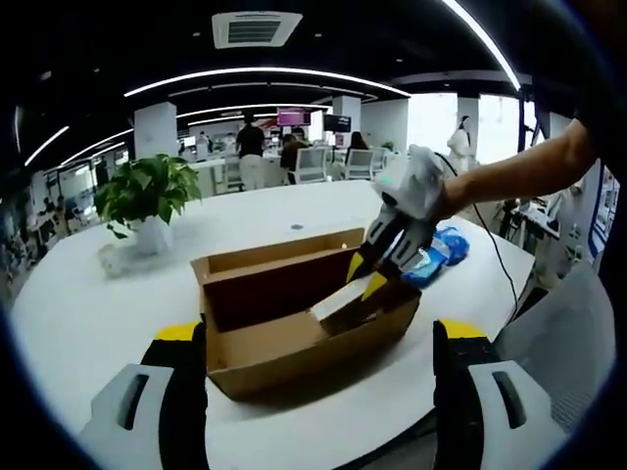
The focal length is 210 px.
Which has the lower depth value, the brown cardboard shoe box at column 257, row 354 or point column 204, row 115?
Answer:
brown cardboard shoe box at column 257, row 354
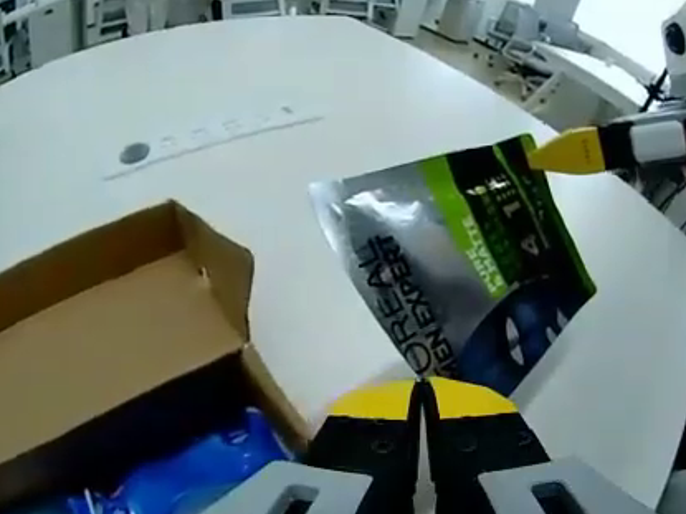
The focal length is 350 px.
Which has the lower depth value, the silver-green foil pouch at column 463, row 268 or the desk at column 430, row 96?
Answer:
silver-green foil pouch
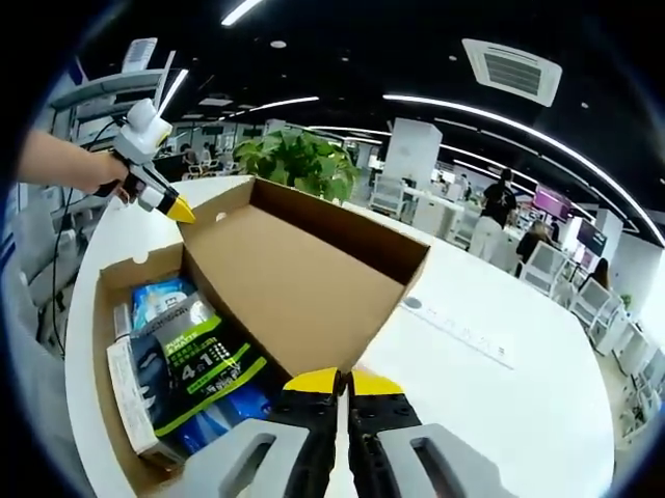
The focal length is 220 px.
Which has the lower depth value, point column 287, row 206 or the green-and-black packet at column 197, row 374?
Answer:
green-and-black packet at column 197, row 374
